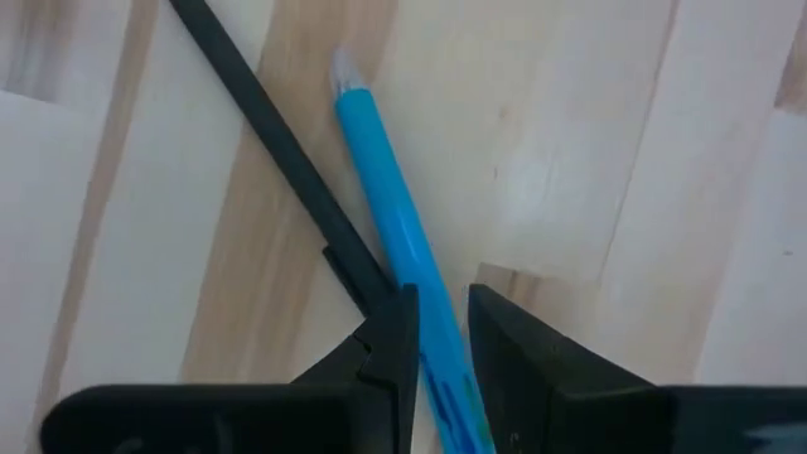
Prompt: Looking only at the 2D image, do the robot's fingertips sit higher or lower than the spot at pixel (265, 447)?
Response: Higher.

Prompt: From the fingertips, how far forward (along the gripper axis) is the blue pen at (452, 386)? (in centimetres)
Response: 0.6 centimetres.

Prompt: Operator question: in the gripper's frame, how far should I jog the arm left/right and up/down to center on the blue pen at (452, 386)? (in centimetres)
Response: Right 0.4 centimetres and down 3.5 centimetres.

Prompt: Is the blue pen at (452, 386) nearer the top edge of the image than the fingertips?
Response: No.

